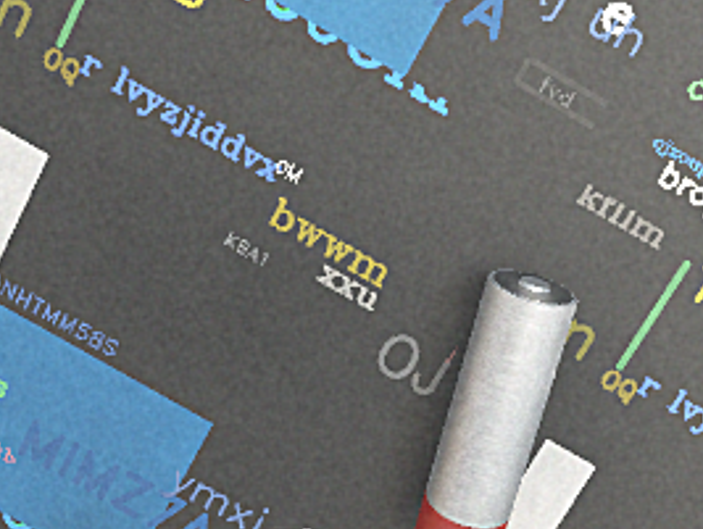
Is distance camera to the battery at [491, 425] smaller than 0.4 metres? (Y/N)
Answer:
Y
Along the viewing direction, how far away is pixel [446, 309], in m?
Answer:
0.230 metres
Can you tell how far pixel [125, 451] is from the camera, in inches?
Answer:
10.2 inches
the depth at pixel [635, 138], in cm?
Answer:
20.9 centimetres
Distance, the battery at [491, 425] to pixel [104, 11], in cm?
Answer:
12.9 centimetres
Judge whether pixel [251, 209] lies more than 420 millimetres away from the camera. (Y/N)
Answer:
N
